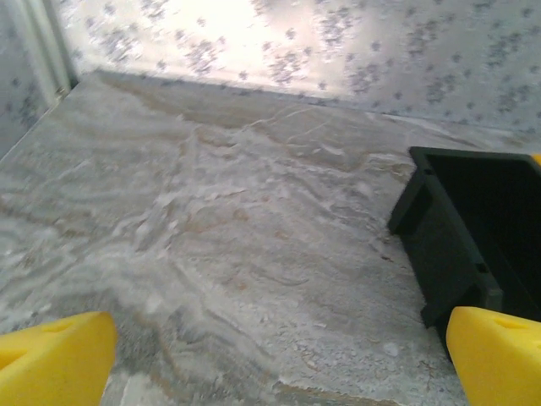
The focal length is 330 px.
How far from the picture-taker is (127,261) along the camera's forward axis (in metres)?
0.265

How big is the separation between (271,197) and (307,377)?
0.170 metres

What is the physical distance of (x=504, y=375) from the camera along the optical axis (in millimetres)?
71

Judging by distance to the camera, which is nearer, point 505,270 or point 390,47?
point 505,270

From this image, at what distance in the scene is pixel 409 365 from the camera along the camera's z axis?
0.235 m

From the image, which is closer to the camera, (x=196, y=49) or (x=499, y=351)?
(x=499, y=351)

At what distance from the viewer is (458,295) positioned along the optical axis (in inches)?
8.51

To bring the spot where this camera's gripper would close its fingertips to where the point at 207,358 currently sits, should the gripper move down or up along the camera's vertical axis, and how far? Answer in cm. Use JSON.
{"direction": "down", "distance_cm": 6.9}

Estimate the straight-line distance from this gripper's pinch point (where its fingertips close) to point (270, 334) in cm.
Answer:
15.8

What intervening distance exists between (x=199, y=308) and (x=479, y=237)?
0.277 metres

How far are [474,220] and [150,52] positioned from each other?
17.88 inches

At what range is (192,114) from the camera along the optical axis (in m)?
0.419

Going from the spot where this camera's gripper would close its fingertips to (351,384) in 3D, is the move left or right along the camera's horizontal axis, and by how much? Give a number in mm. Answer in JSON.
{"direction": "right", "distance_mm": 50}

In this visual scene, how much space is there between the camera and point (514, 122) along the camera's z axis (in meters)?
0.518

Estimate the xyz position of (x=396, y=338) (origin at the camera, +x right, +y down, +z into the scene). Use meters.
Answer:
(0.092, 0.102, 0.248)

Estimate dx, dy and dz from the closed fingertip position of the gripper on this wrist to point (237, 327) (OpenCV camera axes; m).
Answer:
(-0.028, 0.055, 0.146)

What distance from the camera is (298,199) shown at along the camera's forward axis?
33.9 centimetres

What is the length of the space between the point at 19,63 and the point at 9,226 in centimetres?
22.6

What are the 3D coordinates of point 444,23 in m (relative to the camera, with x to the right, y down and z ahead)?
(0.217, -0.230, 0.419)

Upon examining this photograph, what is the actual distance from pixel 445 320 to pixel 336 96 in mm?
353

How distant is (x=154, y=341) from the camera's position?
0.225 metres

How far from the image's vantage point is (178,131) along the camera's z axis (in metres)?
0.392

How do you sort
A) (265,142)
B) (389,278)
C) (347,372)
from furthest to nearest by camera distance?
(265,142) → (389,278) → (347,372)

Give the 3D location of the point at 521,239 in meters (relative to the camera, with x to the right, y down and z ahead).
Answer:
(0.224, 0.033, 0.297)

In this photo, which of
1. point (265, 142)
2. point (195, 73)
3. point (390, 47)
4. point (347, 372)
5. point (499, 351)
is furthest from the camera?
point (195, 73)

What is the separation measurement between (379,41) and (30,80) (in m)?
0.445

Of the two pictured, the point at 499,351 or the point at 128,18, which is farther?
the point at 128,18
